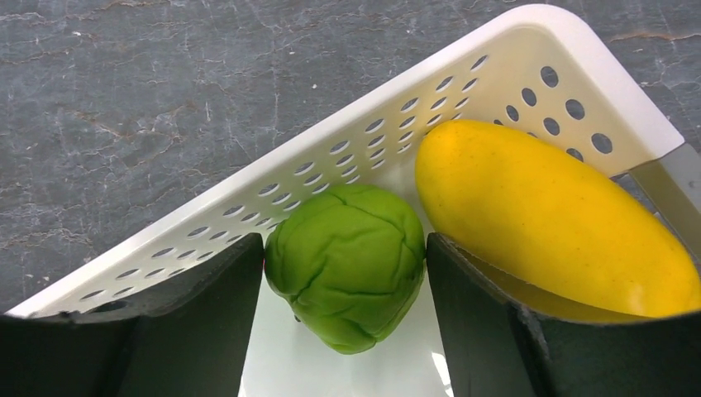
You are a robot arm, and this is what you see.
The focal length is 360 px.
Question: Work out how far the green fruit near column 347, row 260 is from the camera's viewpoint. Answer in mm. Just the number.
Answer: 125

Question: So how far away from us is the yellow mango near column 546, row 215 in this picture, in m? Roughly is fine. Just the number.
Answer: 0.11

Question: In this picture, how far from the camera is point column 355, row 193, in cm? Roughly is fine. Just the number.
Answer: 14

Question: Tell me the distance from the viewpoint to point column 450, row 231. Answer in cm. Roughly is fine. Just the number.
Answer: 14

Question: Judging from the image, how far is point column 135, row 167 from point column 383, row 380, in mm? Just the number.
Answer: 184

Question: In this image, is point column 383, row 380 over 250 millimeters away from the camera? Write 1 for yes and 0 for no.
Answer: 0

